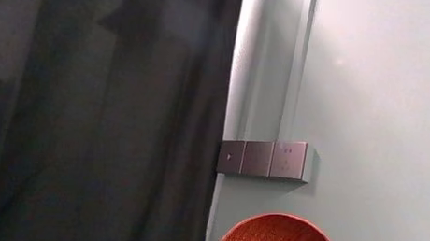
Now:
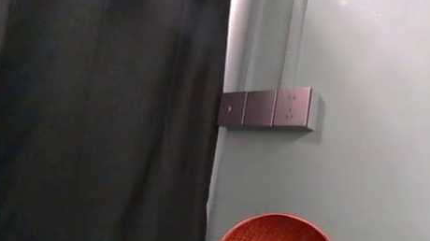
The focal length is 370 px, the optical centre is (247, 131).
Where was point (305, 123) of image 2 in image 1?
[300, 176]
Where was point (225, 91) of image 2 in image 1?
[225, 138]
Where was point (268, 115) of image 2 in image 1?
[265, 165]
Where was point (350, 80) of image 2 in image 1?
[343, 137]
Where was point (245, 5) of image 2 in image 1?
[247, 56]
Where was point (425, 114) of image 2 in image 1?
[413, 175]
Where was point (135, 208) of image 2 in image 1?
out of view
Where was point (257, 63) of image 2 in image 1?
[257, 112]
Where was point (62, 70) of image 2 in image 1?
[71, 118]
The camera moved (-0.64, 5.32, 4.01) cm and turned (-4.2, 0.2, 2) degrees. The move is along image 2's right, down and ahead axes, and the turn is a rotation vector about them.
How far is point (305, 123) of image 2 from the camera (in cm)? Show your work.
In image 1: (300, 176)
Lens distortion: small
With the camera's turn undone = (300, 176) rotated by (4.2, -0.2, -2) degrees = (299, 147)
Shift in y = 147 − 123 = 24 px
Pixels from centre = 147 − 131 = 16 px
Depth = (focal length × move down − pixels from centre × move ahead) ÷ shift = (370 × 5.32 − 16 × 4.01) ÷ 24 = (1968.4 − 64.16) ÷ 24 = 1904.24 ÷ 24 = 79.3 cm
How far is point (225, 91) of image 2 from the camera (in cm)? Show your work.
In image 1: (225, 138)
Lens distortion: small
With the camera's turn undone = (225, 138) rotated by (4.2, -0.2, -2) degrees = (223, 112)
Shift in y = 112 − 91 = 21 px
Pixels from centre = 112 − 131 = -19 px
Depth = (focal length × move down − pixels from centre × move ahead) ÷ shift = (370 × 5.32 − (-19) × 4.01) ÷ 21 = (1968.4 − (-76.19)) ÷ 21 = 2044.59 ÷ 21 = 97.4 cm
